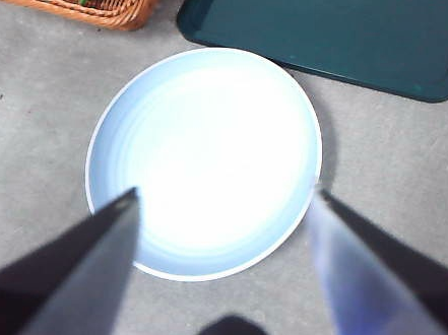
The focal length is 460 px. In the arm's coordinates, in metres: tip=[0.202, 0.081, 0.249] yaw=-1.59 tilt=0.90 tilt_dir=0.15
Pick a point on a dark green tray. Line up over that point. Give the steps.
Dark green tray: at (339, 6)
Where the gripper would land: (289, 313)
Offset right in the picture ≈ 0.062 m
Offset up in the picture ≈ 0.255 m
Picture right, in the arm's axes = (cos(yaw), sin(yaw)) = (cos(-1.59), sin(-1.59)) = (-0.019, -1.000)
Picture up, in the arm's axes = (-sin(yaw), cos(yaw)) = (1.000, -0.019)
Move = offset right · picture right + offset up · picture up = 0.062 · (-0.019, -1.000) + 0.255 · (1.000, -0.019) = (0.254, -0.067) m
Target = tip + move = (0.202, 0.081) + (0.254, -0.067) = (0.456, 0.014) m
Length of the move = √(0.254² + (-0.067)²) = 0.263 m
Already lined up (within 0.02 m)? 0.263 ≥ 0.02, so no
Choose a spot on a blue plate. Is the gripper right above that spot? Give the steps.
Blue plate: at (207, 158)
Where the gripper would land: (289, 313)
Offset right in the picture ≈ -0.061 m
Offset up in the picture ≈ 0.121 m
Picture right, in the arm's axes = (cos(yaw), sin(yaw)) = (cos(-1.59), sin(-1.59)) = (-0.019, -1.000)
Picture up, in the arm's axes = (-sin(yaw), cos(yaw)) = (1.000, -0.019)
Move = offset right · picture right + offset up · picture up = -0.061 · (-0.019, -1.000) + 0.121 · (1.000, -0.019) = (0.122, 0.059) m
Target = tip + move = (0.202, 0.081) + (0.122, 0.059) = (0.324, 0.140) m
Length of the move = √(0.122² + 0.059²) = 0.136 m
Lined up (within 0.02 m)? 0.136 ≥ 0.02, so no
